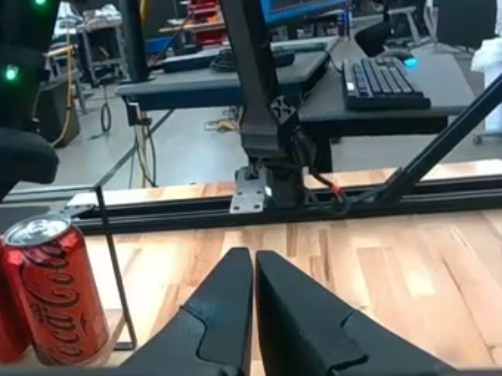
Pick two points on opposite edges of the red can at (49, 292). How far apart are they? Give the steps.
True size ≈ 6.2 cm
Edge pixels: (17, 301), (94, 280)
Size in pixels = √((94 − 17)² + (301 − 280)²) = 80 px
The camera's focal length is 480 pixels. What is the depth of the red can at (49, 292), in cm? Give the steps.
Depth = focal length × true size ÷ size in pixels = 480 × 6.2 ÷ 80 = 37.2 cm
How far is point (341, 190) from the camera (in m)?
0.70
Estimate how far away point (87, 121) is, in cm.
504.2
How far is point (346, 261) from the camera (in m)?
0.58
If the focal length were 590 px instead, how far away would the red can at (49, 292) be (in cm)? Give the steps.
Depth = focal length × true size ÷ size in pixels = 590 × 6.2 ÷ 80 = 45.7 cm
